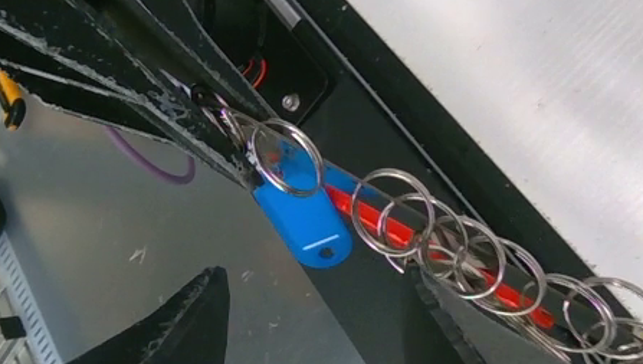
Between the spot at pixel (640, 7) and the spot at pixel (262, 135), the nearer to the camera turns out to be the spot at pixel (262, 135).
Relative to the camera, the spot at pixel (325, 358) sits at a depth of forty-six centimetres.
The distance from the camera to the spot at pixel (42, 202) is seventy centimetres.
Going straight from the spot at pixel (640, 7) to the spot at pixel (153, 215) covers forty-three centimetres.
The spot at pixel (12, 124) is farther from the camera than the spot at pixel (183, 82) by fifty-six centimetres.
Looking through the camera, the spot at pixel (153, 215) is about fifty-nine centimetres away.
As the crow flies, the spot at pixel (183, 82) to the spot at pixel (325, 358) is thirty-four centimetres.
